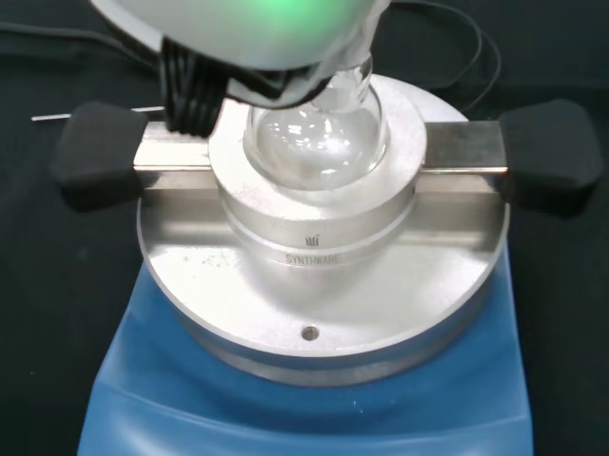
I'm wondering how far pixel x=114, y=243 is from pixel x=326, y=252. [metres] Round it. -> about 0.17 m
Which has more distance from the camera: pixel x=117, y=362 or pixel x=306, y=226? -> pixel x=117, y=362
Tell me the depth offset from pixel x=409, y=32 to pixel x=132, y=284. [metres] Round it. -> about -0.13 m
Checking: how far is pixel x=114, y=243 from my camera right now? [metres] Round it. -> about 0.33 m
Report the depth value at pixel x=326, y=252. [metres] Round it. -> about 0.21 m
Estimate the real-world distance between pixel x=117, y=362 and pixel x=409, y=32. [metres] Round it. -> about 0.32 m
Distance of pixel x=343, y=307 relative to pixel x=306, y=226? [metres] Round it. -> about 0.03 m
